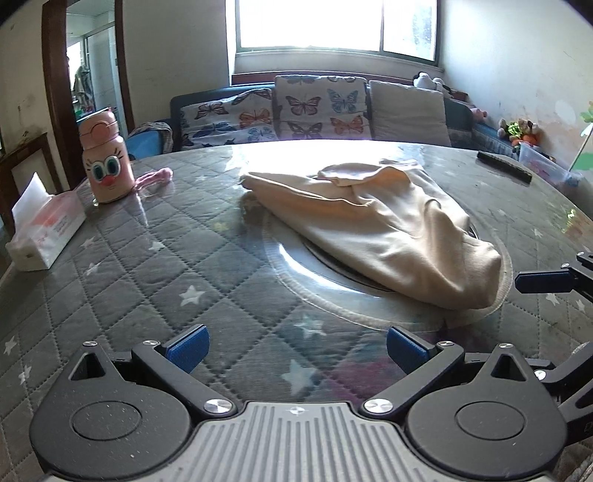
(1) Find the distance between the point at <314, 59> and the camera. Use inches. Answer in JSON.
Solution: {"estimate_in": 79.8}
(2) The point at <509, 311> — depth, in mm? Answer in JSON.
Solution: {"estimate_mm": 206}
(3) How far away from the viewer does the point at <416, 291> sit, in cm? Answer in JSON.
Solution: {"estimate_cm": 21.7}
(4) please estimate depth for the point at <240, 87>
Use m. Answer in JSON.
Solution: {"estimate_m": 1.568}
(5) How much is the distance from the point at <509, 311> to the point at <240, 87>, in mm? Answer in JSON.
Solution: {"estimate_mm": 1922}
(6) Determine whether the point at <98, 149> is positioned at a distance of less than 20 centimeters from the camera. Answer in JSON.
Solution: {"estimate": false}
